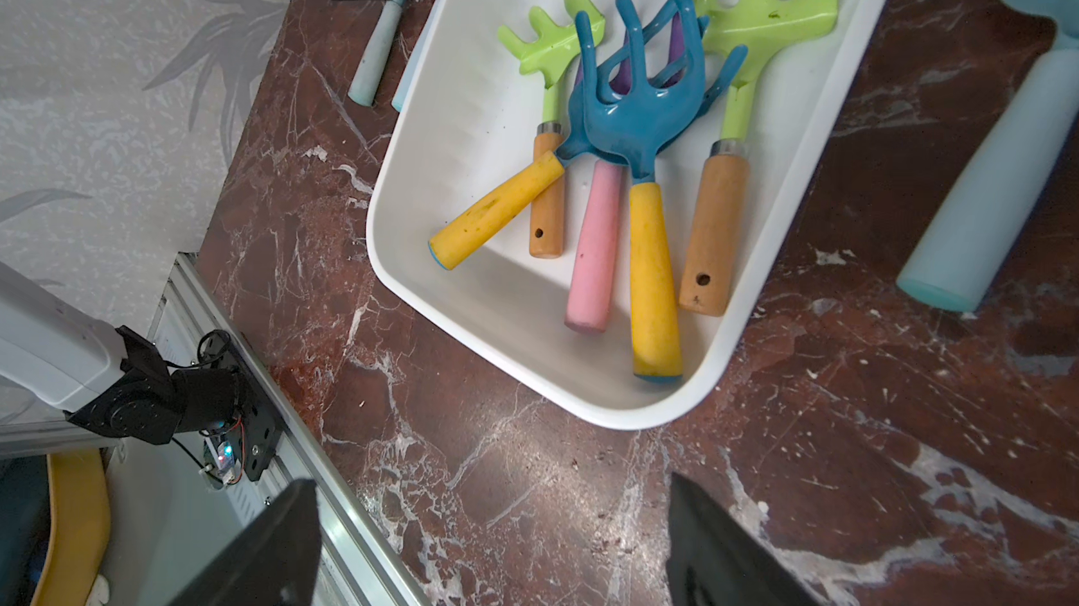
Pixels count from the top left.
If the robot picked up the wooden handle at <727, 171> and carried it over to the pink handle at <589, 302>, would it move up or down in the image? Format: JSON
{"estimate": "down"}
To bring the yellow handle at <504, 203> to the wooden handle at <727, 171>, should the robot move it toward the left or the right side of the image? Format: JSON
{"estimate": "right"}
With the yellow handle at <504, 203> as the reference, is the pink handle at <589, 302> down or up on screen? Format: JSON
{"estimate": "down"}
